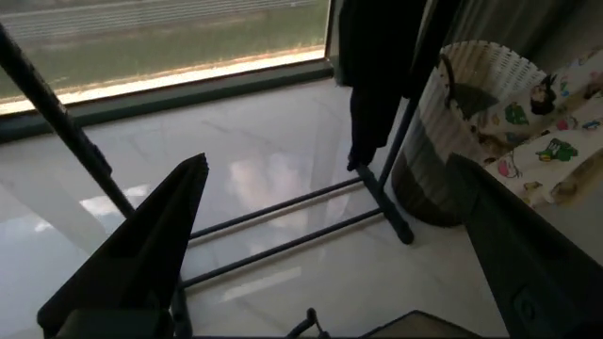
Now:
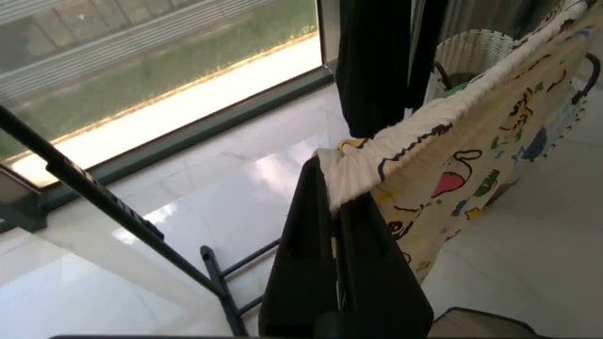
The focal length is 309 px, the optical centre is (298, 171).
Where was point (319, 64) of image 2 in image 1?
[322, 56]
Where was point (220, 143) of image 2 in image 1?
[203, 111]
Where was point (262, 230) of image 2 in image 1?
[228, 205]
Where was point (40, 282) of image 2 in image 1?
out of view
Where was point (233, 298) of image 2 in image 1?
[180, 270]
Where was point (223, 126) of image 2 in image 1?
[211, 95]
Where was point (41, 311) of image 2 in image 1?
out of view
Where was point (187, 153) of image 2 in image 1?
[166, 114]
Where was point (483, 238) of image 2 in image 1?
[456, 255]
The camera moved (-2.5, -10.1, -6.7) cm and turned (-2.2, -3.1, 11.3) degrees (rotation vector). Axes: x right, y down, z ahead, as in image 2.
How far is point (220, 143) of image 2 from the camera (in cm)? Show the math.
Same point in image 1: (203, 111)
Lens distortion: small
Without the rotation = (203, 111) rotated by (2.2, 3.1, -11.3) degrees = (209, 118)
Shift in y = 118 - 143 = -25 px
Pixels from centre = 118 - 171 = -53 px
Depth = (focal length * move down - pixels from centre * move ahead) / shift = (309 * (-10.1) - (-53) * (-6.7)) / (-25) = (-3120.9 - 355.1) / (-25) = -3476 / (-25) = 139.0 cm
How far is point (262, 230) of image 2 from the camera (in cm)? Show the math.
Same point in image 1: (228, 205)
Lens distortion: small
Without the rotation = (228, 205) rotated by (2.2, 3.1, -11.3) degrees = (252, 204)
Shift in y = 204 - 230 = -26 px
Pixels from centre = 204 - 171 = 33 px
Depth = (focal length * move down - pixels from centre * move ahead) / shift = (309 * (-10.1) - 33 * (-6.7)) / (-26) = (-3120.9 - (-221.1)) / (-26) = -2899.8 / (-26) = 111.5 cm
